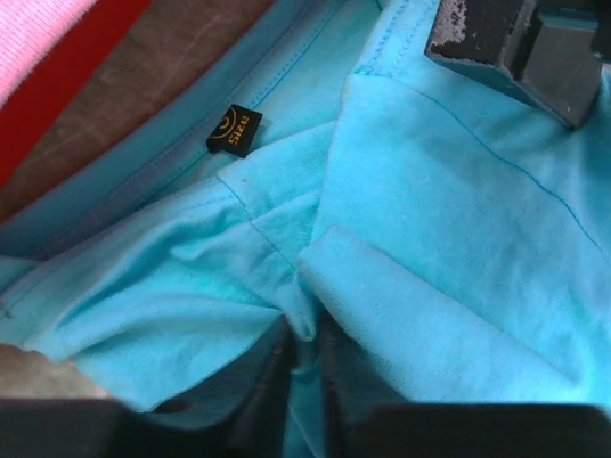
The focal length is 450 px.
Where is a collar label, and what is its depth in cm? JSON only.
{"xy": [234, 128], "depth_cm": 15.1}
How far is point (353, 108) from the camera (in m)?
0.143
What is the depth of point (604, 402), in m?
0.144
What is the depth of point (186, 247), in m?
0.146
